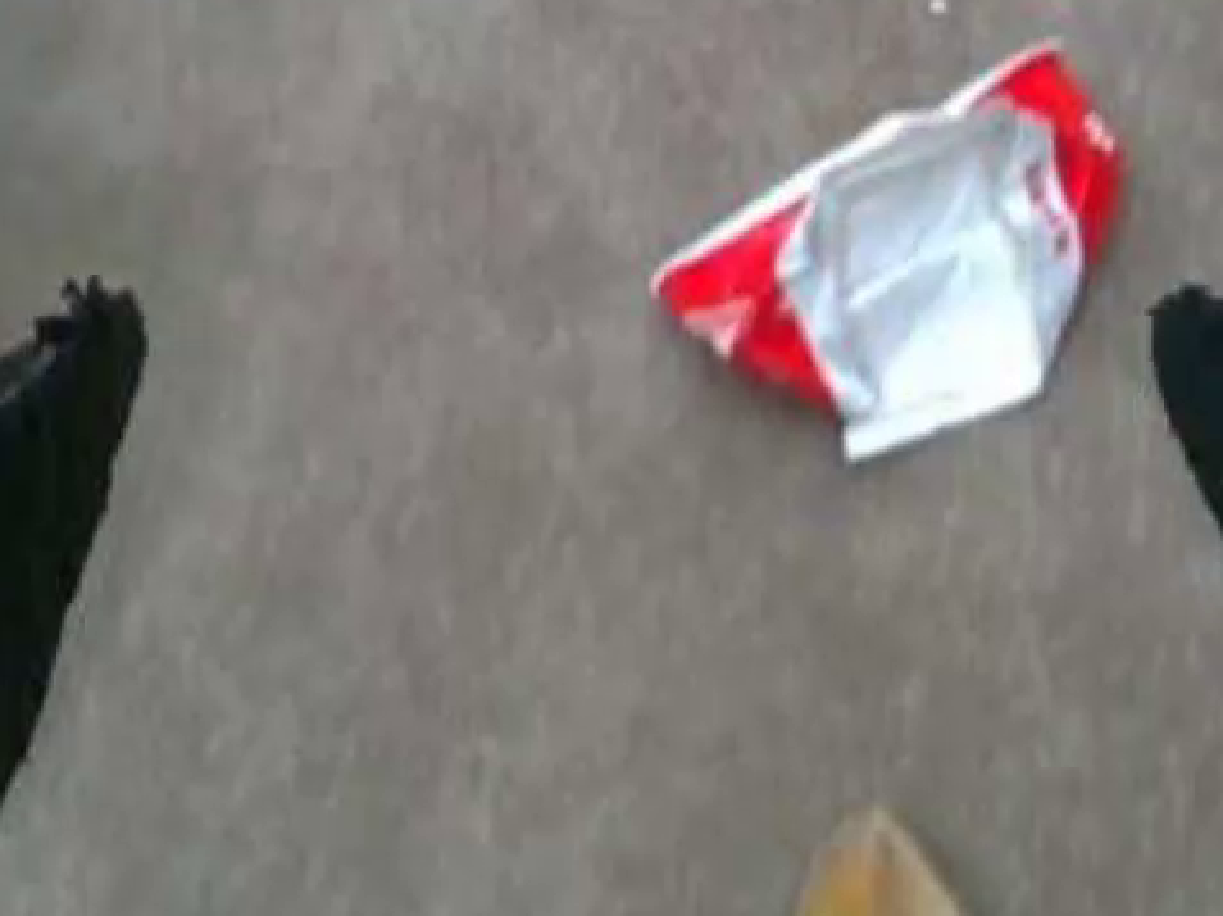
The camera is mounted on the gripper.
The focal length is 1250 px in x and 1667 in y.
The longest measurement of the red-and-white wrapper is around one hundred thirty-three millimetres.
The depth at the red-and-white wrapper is four hundred seventeen millimetres.
